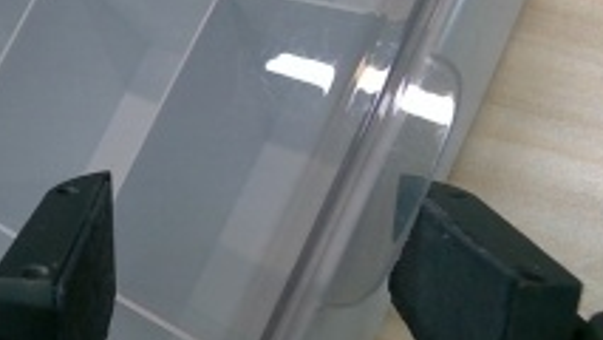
Question: Tell me the distance from the camera to pixel (516, 97). In millimeters, please. Roughly is fine.
Answer: 181 mm

Question: quick check: pixel (508, 12) or pixel (505, 253) closer to cam?
Answer: pixel (505, 253)

Question: Where along the depth axis is pixel (544, 196), counting from the camera (millimeters)? Roughly is fine.
Answer: 169 mm

Question: What's the 3D distance pixel (527, 213) to pixel (544, 196) (millimeters)? Roughly is fine.
Answer: 6 mm

Question: How much distance lies between pixel (505, 253) and pixel (516, 97), point to point (millimeters)? Roughly is fine.
Answer: 109 mm

Question: Taking pixel (352, 225) as the closer one, how much farther is pixel (505, 21) (millimeters)? Roughly is fine.
Answer: 87 mm

Question: Depth reading at pixel (527, 213) (millimeters)? Roughly is fine.
Answer: 169 mm

